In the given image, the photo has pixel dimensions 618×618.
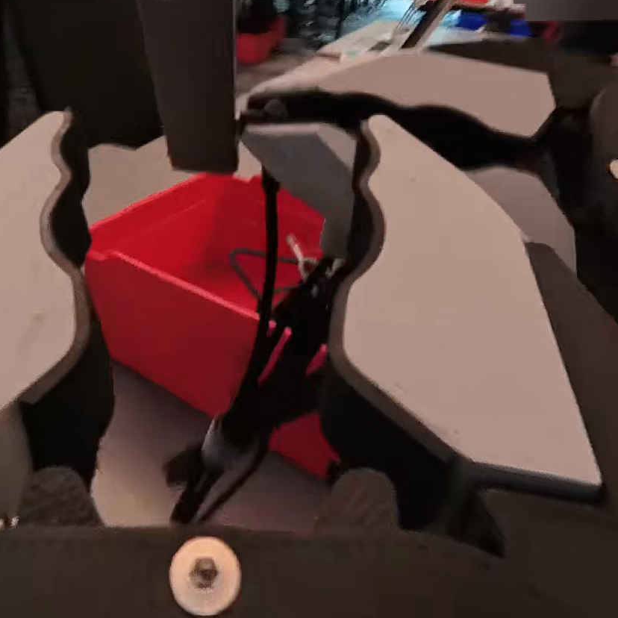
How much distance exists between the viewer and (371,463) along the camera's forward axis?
8.0cm

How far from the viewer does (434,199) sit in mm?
101

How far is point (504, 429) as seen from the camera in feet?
0.24

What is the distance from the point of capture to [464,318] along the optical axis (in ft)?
0.28

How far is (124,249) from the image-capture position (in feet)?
1.56

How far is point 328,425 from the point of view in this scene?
0.09m
